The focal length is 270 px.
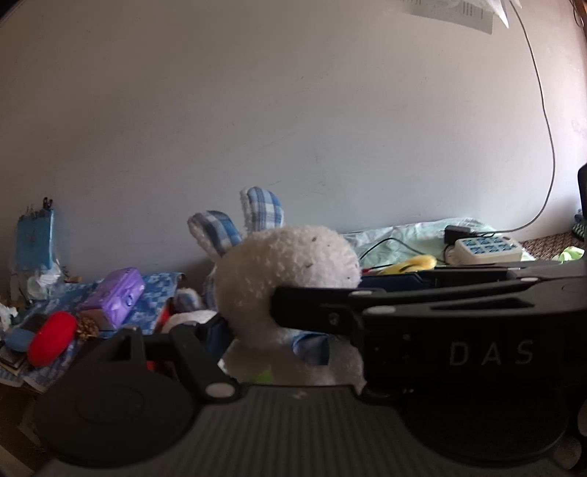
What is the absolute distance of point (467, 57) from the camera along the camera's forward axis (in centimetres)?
55.7

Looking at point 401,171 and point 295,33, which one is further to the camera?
point 401,171

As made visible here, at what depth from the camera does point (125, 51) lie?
477 millimetres

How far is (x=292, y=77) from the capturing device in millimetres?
572

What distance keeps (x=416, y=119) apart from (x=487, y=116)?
27.1cm

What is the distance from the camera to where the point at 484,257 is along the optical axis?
489mm

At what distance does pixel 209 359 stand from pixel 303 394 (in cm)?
3.1

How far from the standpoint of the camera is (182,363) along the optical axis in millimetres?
69

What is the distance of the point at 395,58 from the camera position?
1.847 feet

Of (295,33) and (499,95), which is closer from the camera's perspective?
(295,33)

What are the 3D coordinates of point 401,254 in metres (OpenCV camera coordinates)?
(0.230, 0.023, 0.606)

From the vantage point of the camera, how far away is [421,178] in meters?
0.702

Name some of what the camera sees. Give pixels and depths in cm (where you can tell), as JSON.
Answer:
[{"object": "white plush rabbit", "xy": [290, 268], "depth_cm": 12.3}, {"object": "purple packet", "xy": [117, 292], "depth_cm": 47.3}, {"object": "white power strip", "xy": [487, 248], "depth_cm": 51.2}, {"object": "red round cushion", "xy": [51, 343]}, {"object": "blue bag", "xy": [34, 238]}]

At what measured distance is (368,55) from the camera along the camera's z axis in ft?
1.832

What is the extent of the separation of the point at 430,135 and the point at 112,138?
880 millimetres

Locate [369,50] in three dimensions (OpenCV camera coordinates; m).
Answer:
(0.169, -0.491, 0.552)

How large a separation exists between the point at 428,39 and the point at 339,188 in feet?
1.695

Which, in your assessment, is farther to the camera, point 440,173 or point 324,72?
point 440,173
